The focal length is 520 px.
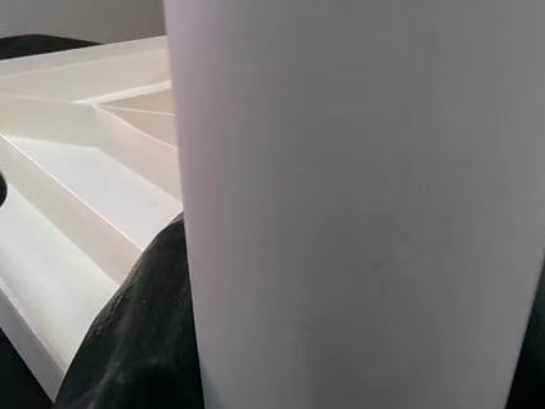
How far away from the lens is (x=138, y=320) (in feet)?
0.203

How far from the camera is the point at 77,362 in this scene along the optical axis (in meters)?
0.061

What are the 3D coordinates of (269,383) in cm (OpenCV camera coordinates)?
(0.0, 1.9, 5.6)

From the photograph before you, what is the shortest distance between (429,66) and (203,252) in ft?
0.096

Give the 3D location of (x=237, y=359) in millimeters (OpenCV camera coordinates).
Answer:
(-4, 16, 56)

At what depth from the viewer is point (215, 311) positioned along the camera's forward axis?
56mm

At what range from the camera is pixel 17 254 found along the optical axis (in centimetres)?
27.8

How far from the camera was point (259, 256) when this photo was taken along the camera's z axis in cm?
5.2

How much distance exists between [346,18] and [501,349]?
38 millimetres

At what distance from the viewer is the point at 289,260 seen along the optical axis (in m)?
0.052

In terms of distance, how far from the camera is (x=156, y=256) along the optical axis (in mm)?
71

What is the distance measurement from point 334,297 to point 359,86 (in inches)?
0.81

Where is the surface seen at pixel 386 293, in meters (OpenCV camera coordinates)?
(0.011, 0.009, 0.052)

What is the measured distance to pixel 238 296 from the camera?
0.054 metres

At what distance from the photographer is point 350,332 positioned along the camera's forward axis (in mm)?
53

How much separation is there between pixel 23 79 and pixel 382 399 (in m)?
0.483
